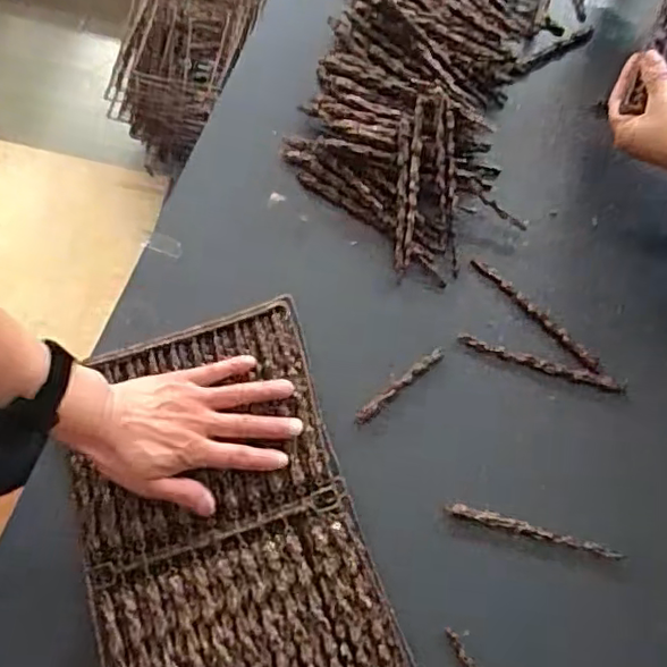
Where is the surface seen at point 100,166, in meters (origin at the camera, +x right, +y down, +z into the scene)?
(-0.490, -0.352, 1.389)

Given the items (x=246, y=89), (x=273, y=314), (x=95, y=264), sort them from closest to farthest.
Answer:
(x=273, y=314) → (x=246, y=89) → (x=95, y=264)

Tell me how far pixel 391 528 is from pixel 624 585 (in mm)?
212

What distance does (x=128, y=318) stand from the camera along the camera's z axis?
0.598 meters

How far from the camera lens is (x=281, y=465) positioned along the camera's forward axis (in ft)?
1.810

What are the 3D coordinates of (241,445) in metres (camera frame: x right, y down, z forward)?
(-0.076, 0.092, 0.546)

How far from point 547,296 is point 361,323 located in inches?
7.22

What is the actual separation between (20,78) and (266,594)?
1.451m

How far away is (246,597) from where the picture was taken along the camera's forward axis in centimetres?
52.6

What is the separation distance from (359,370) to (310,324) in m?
0.063

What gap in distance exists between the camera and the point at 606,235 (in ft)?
2.093

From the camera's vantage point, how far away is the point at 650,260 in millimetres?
633

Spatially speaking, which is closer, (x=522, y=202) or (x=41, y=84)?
(x=522, y=202)

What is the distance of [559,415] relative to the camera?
596 mm

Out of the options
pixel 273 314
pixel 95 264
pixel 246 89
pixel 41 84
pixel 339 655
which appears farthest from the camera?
pixel 41 84

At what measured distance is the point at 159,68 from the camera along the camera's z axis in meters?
1.168

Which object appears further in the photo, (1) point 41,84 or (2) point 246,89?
(1) point 41,84

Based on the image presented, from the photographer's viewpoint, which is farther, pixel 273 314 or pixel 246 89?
pixel 246 89

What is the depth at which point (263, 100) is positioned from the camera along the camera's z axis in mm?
654

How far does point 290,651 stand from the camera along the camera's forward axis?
51.1 centimetres

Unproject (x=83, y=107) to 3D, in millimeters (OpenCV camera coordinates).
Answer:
(-551, -498, 1455)

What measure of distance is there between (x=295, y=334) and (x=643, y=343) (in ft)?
1.075

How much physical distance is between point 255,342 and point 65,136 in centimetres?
110.6
